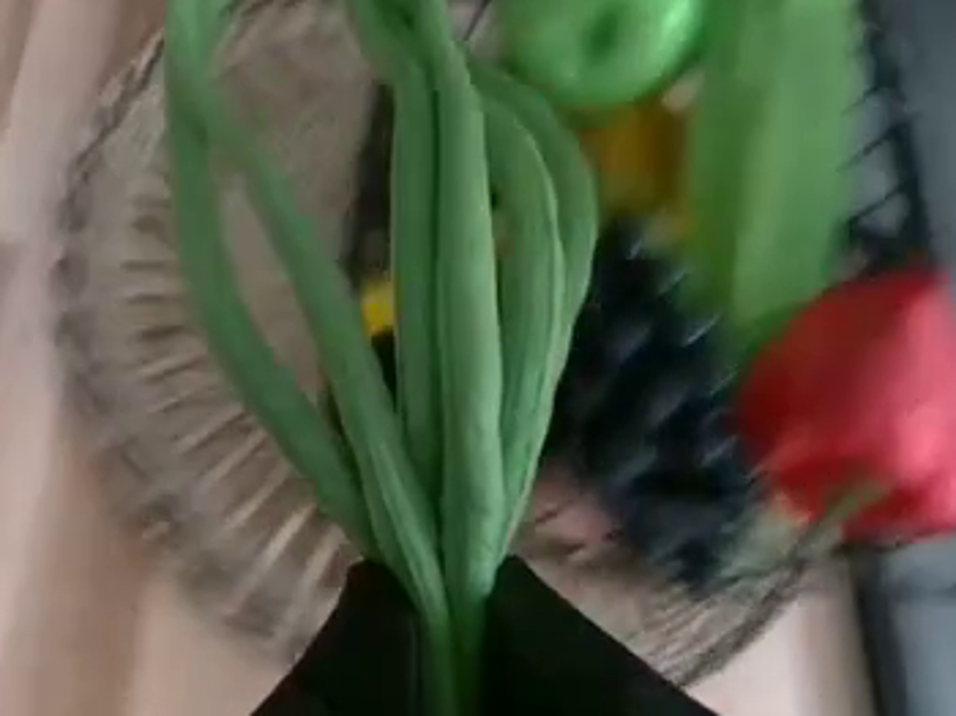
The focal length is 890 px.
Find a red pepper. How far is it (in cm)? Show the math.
Position in the image: (869, 394)
Edges: (842, 284), (905, 536)
Span in pixels = sqrt((905 - 842)**2 + (536 - 284)**2) = 260 px
True span ~ 8.2 cm
Depth = focal length * true span / span in pixels = 890 * 8.2 / 260 = 28.1 cm
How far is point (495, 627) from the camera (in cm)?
8.7
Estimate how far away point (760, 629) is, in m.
0.381
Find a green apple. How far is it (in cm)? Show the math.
Position in the image: (596, 9)
Edges: (501, 32), (697, 32)
Span in pixels = 697 - 501 = 196 px
True span ~ 7.2 cm
Depth = focal length * true span / span in pixels = 890 * 7.2 / 196 = 32.7 cm
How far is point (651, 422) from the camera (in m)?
0.264
